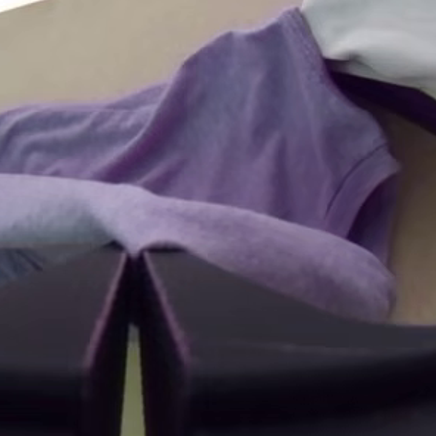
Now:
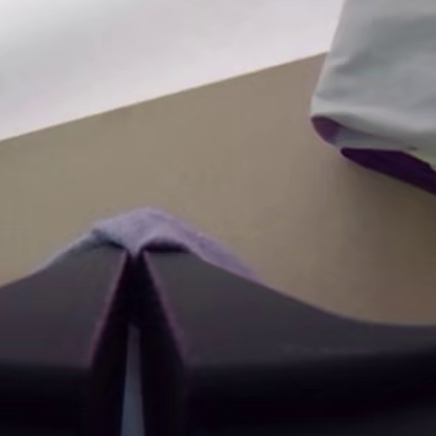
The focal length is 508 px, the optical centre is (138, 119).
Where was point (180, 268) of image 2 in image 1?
on the gripper
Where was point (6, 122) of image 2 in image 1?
out of view
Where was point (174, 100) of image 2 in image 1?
out of view
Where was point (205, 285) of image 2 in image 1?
on the gripper
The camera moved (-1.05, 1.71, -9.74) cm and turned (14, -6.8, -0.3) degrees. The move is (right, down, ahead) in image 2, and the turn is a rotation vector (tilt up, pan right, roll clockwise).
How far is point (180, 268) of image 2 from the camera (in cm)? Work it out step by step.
In image 1: it moves with the camera, so can't triangulate
Depth by eye ≈ 8.0 cm
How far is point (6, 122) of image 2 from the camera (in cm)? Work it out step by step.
In image 1: out of view, so can't triangulate
Depth by eye ≈ 74.1 cm
